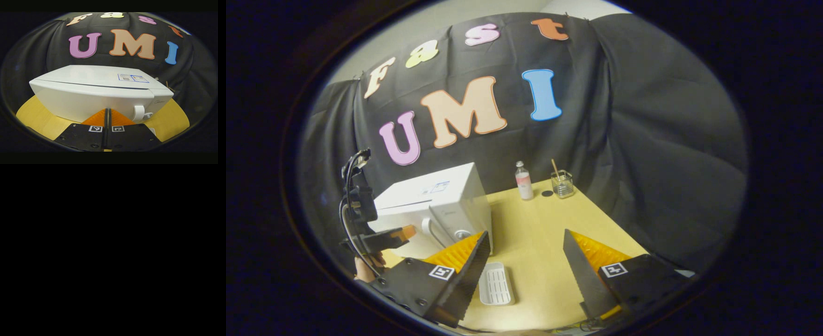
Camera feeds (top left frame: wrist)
Tell me how far it is between the white handle at x=138, y=113 and the point at x=135, y=54.
Options: 20 inches | 11 inches
20 inches
Tell me how far into the scene the knob at x=148, y=115 sits, measured from the camera.
Options: 4 inches | 7 inches | 11 inches
7 inches
What distance separates the microwave at x=90, y=95 from the knob at x=148, y=115?
Options: 7 inches | 12 inches | 4 inches
7 inches
For this image, determine the depth of the microwave at x=90, y=95.
Options: 9 inches | 5 inches
5 inches
